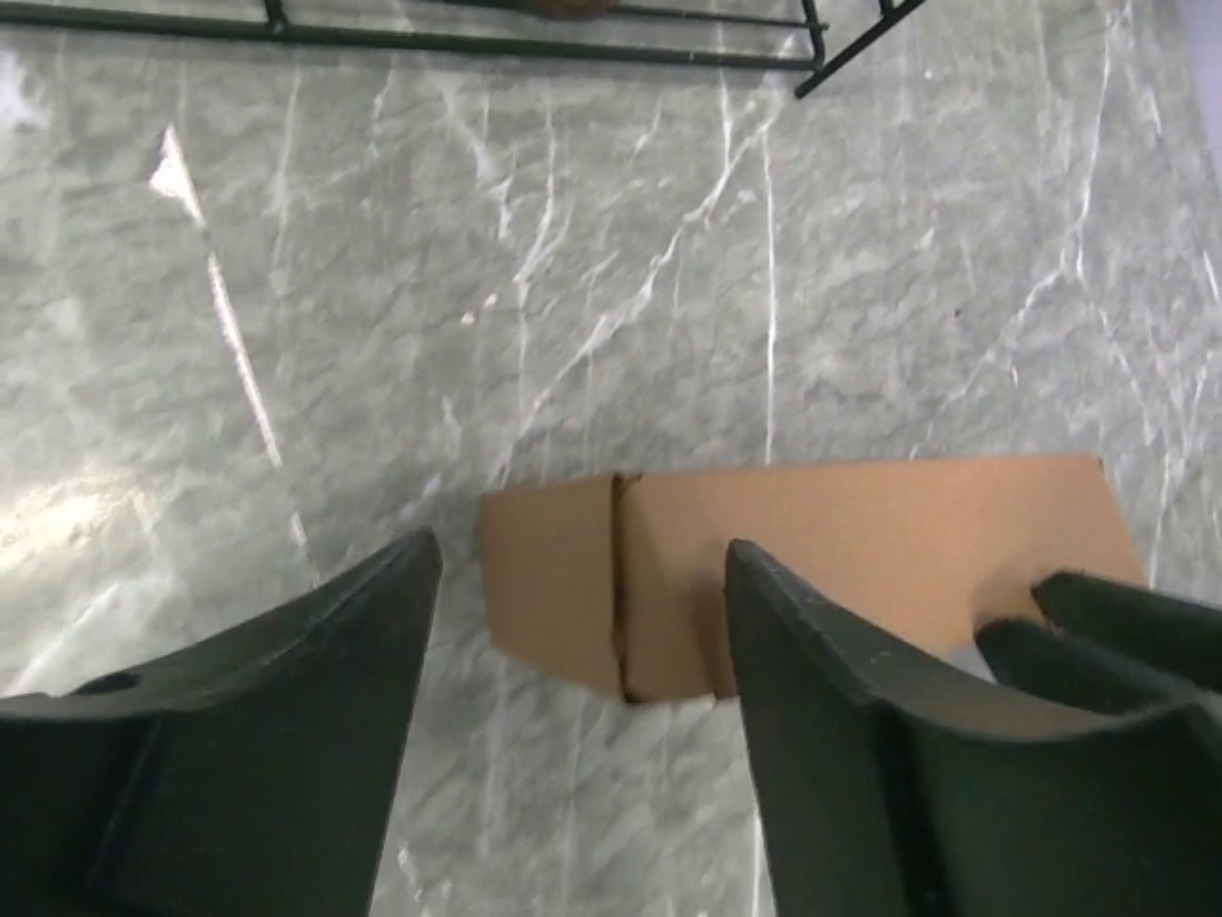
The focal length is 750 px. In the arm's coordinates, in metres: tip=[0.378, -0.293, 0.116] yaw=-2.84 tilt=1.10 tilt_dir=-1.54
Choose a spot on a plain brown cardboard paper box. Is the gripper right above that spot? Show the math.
Plain brown cardboard paper box: at (604, 568)
Where the gripper would land: (442, 559)
Offset right in the picture ≈ 0.011 m
Offset up in the picture ≈ -0.002 m
Picture right, in the arm's axes = (cos(yaw), sin(yaw)) = (cos(-2.84), sin(-2.84)) = (-0.955, -0.297)
Picture up, in the arm's axes = (-sin(yaw), cos(yaw)) = (0.297, -0.955)
Move = offset right × picture right + offset up × picture up = 0.011 × (-0.955, -0.297) + (-0.002) × (0.297, -0.955) = (-0.011, -0.001) m
New position = tip + move = (0.378, -0.293) + (-0.011, -0.001) = (0.367, -0.294) m
Distance to move = √((-0.011)² + (-0.001)²) = 0.011 m
Lined up (within 0.02 m)? 0.011 < 0.02, so yes
